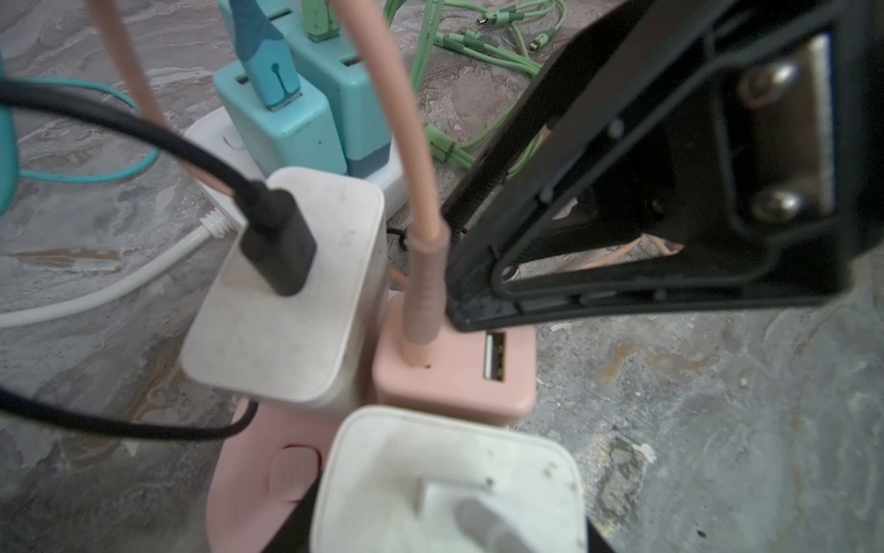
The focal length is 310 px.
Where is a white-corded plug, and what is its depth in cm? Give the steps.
Location: (406, 460)
Edge pixels: (320, 479), (580, 479)
Size in the image = 580 - 320 = 260 px
Physical size ≈ 4.6 cm
Distance = focal length * physical size / size in the image = 310 * 4.6 / 260 = 5.5 cm
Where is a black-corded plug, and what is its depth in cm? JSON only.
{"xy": [280, 245], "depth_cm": 5.8}
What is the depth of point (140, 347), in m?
0.141
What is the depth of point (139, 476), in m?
0.121
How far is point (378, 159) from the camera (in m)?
0.152
